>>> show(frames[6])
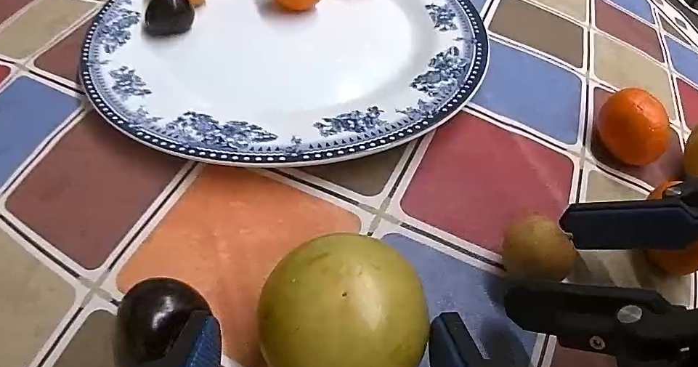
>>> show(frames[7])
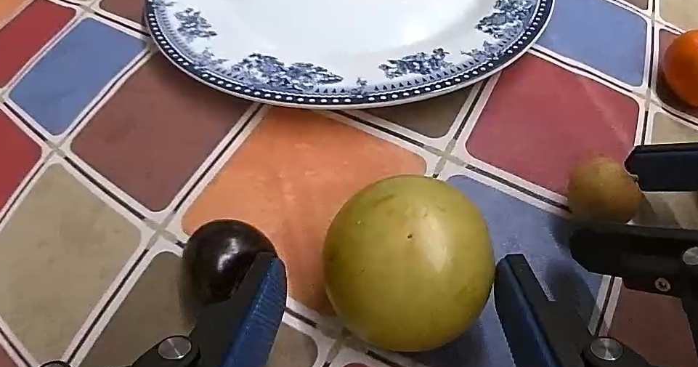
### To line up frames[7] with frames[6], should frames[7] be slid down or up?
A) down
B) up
A

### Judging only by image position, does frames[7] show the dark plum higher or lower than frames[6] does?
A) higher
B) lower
A

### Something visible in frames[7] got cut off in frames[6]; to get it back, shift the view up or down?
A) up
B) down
B

